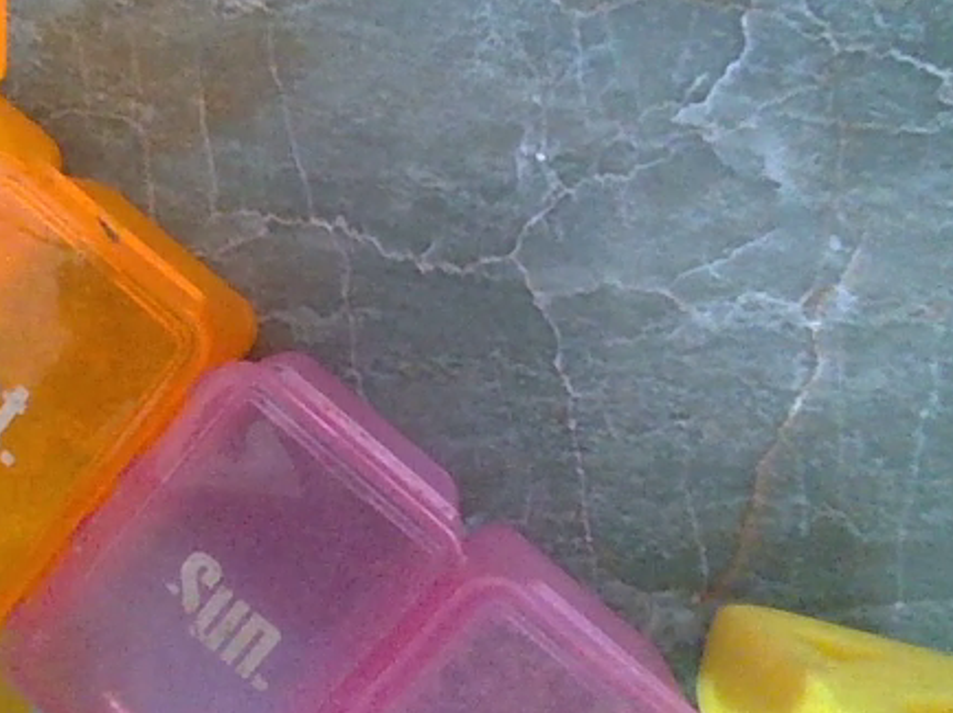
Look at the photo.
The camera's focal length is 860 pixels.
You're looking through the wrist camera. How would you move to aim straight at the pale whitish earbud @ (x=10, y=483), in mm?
This photo doesn't show any pale whitish earbud.
